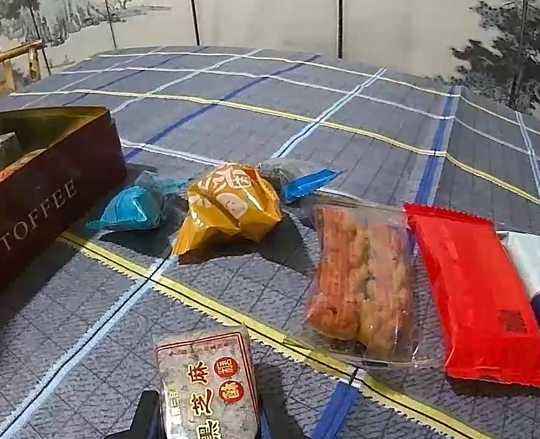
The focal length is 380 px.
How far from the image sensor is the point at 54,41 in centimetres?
154.2

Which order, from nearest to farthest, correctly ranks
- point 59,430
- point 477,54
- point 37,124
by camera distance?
point 59,430 < point 37,124 < point 477,54

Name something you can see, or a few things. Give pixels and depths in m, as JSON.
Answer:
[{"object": "sesame cake", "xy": [208, 399], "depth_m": 0.099}, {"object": "cloth", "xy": [390, 132], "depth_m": 0.320}]

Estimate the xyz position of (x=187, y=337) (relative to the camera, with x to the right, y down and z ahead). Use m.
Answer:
(-0.026, 0.038, 0.116)

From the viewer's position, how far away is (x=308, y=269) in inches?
7.05

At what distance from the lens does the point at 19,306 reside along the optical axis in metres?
0.157

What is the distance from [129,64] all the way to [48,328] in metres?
0.557

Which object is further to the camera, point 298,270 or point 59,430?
point 298,270

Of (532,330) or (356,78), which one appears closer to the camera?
(532,330)

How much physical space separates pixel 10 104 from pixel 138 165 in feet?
1.367

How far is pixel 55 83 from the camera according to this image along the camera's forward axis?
553 millimetres

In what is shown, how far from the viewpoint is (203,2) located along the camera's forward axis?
1133mm

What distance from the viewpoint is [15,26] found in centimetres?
155.4

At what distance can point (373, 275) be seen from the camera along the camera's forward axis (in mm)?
150

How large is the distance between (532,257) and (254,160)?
0.620ft

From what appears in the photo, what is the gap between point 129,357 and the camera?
0.137 meters

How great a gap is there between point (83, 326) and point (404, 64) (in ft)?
3.469

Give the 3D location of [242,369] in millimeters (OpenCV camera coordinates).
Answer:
(-8, 44, 107)
